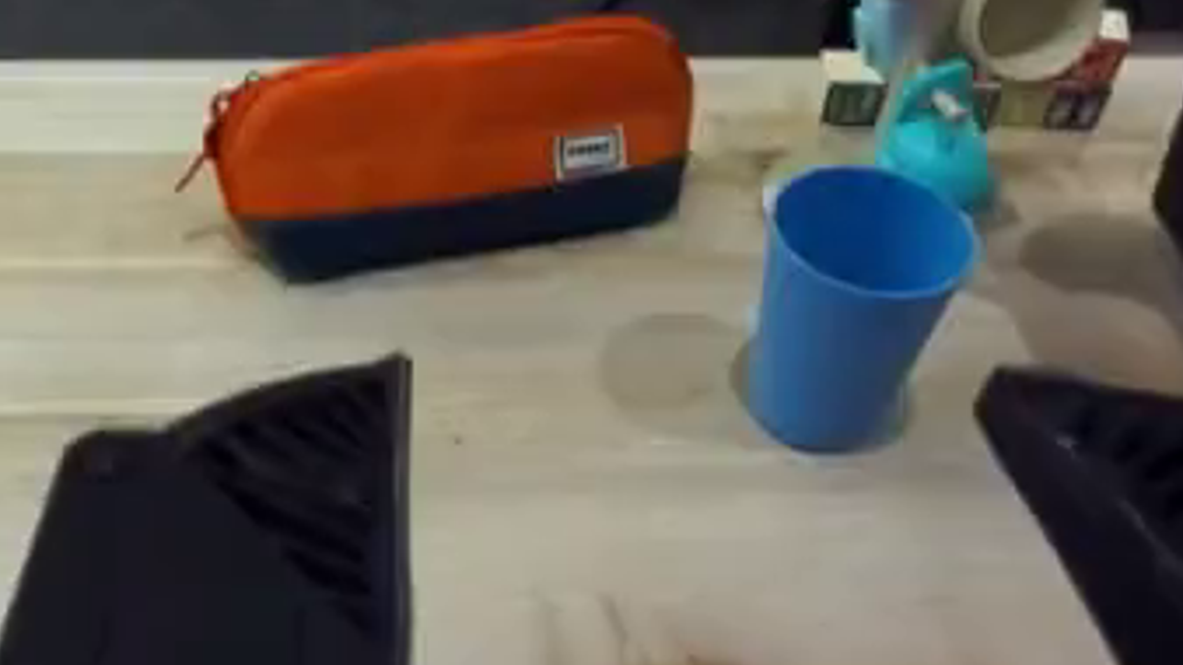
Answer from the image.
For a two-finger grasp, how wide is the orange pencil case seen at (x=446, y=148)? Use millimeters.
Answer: 102 mm.
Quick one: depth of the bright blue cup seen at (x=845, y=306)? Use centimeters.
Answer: 46.3 cm.
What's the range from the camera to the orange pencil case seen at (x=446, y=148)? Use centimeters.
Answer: 58.7 cm.
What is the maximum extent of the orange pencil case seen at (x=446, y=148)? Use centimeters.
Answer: 23.0 cm.
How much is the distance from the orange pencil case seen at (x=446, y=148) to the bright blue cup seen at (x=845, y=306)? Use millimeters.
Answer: 201 mm.
